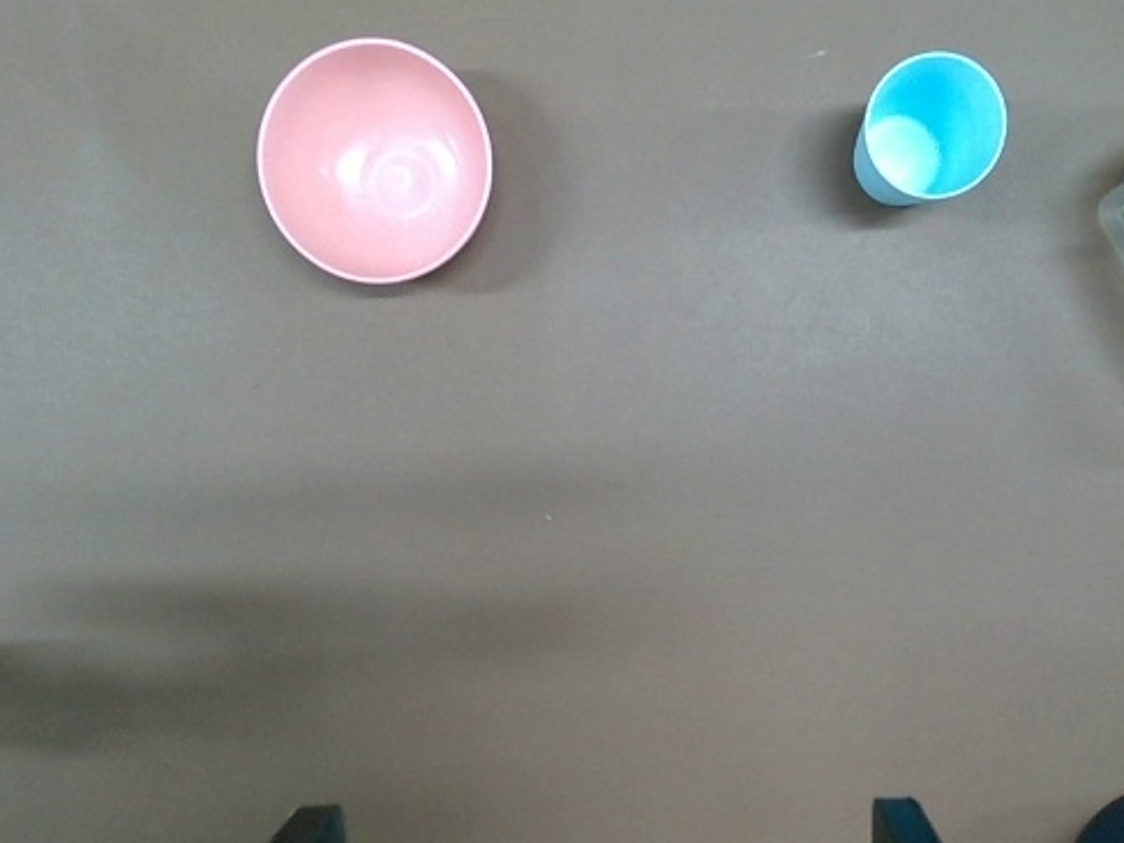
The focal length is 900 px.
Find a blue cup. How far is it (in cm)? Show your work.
Location: (931, 137)
Edges: (930, 51), (930, 199)
Span in pixels = 199 − 51 = 148 px
Actual span ≈ 8.9 cm
Distance from the camera = focal length × actual span / span in pixels = 900 × 8.9 / 148 = 54.1 cm
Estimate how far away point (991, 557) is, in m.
0.586
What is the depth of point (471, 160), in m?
0.529
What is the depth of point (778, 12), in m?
0.544
